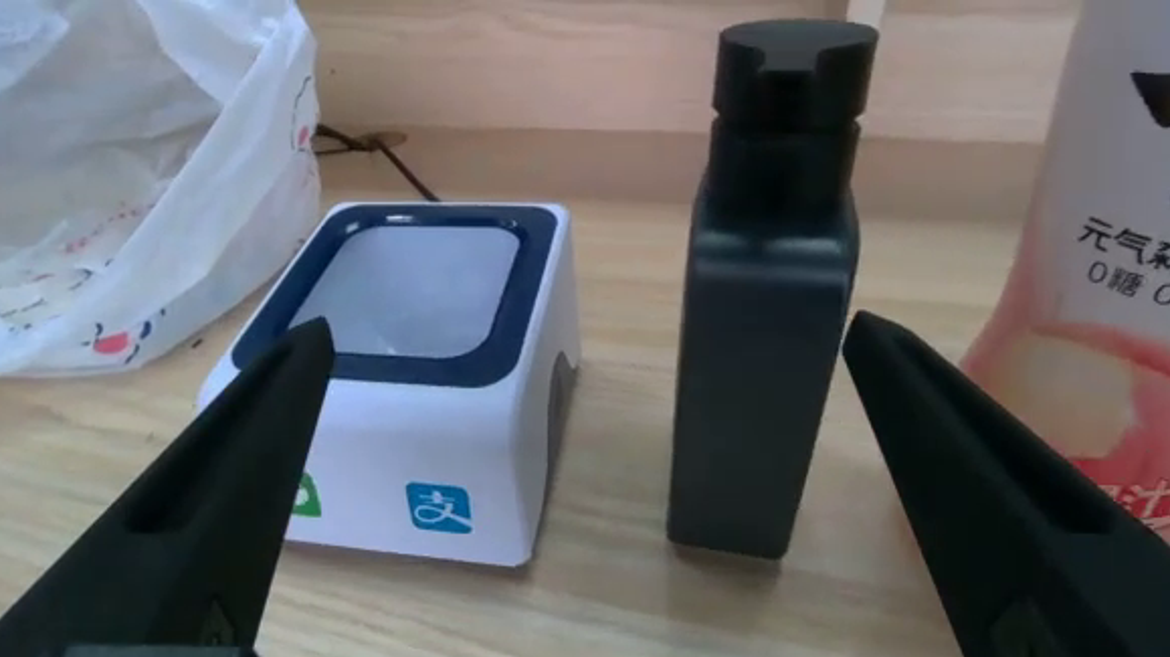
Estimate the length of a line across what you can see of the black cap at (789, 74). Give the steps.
Actual size ~ 2.7 cm
Edge pixels: (717, 72), (870, 78)
Size in the image = sqrt((870 - 717)**2 + (78 - 72)**2) = 153 px
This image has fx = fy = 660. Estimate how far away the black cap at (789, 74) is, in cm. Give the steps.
Distance from the camera = focal length * actual size / size in the image = 660 * 2.7 / 153 = 11.6 cm
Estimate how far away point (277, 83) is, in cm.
29.9
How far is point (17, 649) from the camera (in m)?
0.061
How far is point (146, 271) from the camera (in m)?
0.283
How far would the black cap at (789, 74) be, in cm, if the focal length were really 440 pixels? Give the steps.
Distance from the camera = focal length * actual size / size in the image = 440 * 2.7 / 153 = 7.8 cm
